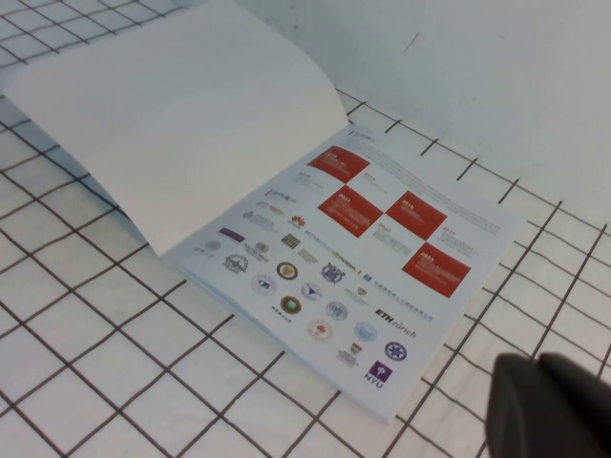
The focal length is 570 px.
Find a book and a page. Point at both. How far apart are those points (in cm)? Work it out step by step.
Book: at (353, 259), depth: about 48.6 cm
Page: at (182, 114), depth: about 51.9 cm
Difference across the image: about 19.9 cm
Depth difference = 51.9 - 48.6 = 3.3 cm
Straight-line distance = sqrt(difference across the image^2 + depth difference^2) = sqrt(19.9^2 + 3.3^2) = 20.2 cm
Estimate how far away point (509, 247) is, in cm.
54.3
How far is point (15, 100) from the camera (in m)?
0.46
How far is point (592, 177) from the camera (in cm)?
58.2
